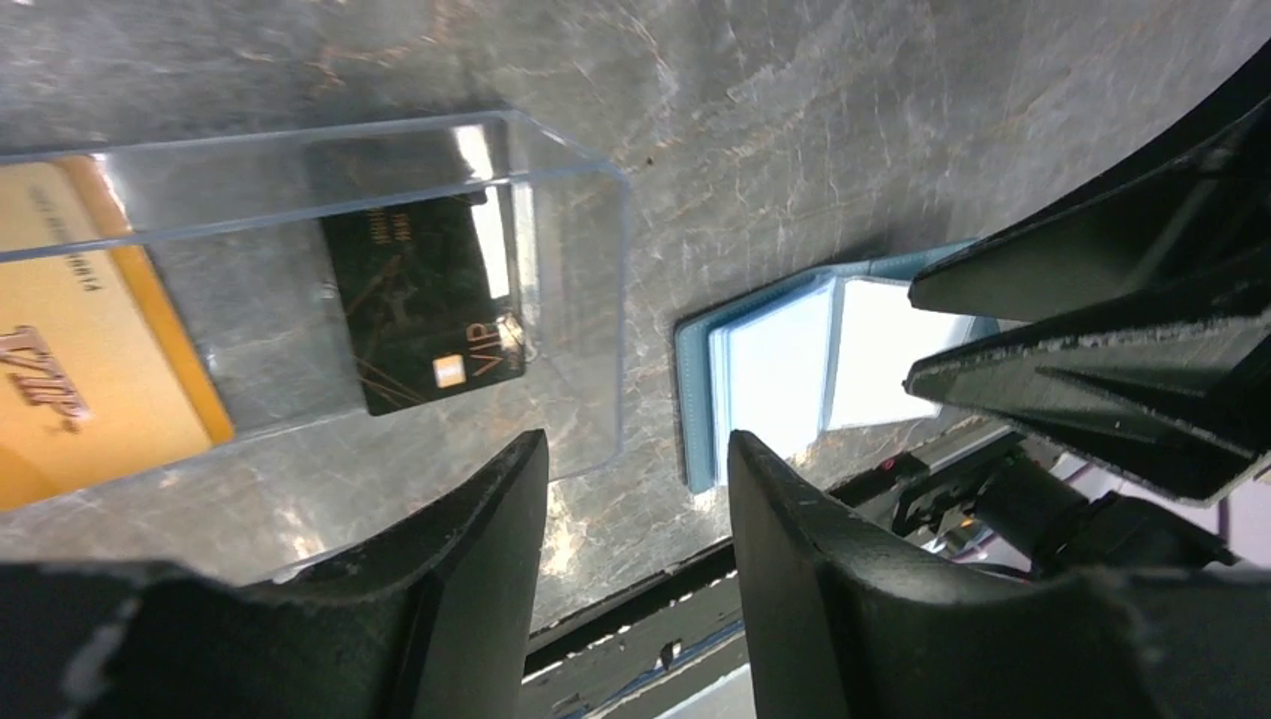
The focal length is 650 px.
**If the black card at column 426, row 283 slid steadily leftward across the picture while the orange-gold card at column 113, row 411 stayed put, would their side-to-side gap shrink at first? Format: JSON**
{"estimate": "yes"}

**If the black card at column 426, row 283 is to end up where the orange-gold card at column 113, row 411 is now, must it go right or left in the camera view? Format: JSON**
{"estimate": "left"}

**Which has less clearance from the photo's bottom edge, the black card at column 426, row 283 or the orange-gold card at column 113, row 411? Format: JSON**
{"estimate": "the orange-gold card"}

